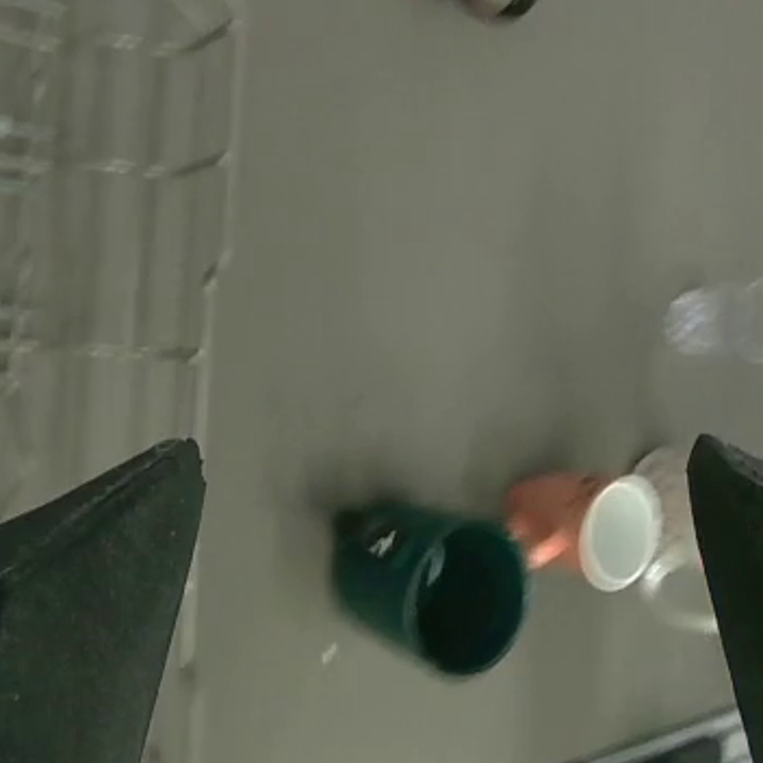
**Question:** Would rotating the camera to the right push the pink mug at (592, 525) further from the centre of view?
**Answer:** No.

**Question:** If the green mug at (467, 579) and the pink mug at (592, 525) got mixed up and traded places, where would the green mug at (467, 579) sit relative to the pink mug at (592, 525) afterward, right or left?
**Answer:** Right.

